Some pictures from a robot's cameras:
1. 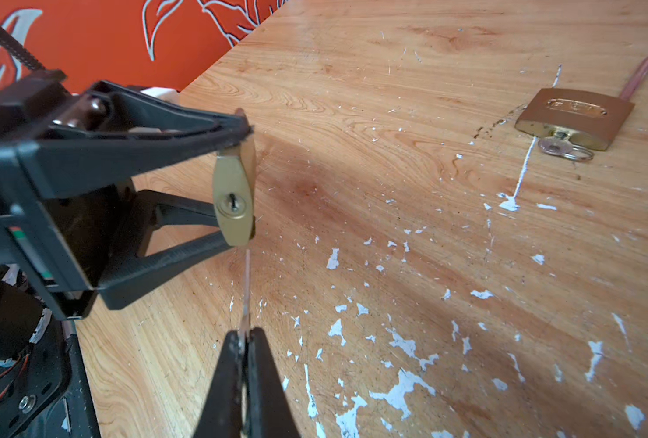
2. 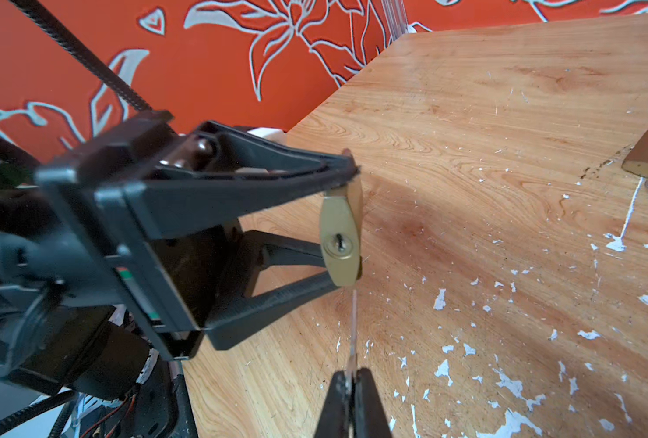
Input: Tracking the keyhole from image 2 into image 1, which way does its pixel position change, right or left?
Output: left
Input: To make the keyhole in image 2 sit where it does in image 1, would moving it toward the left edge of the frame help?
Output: yes
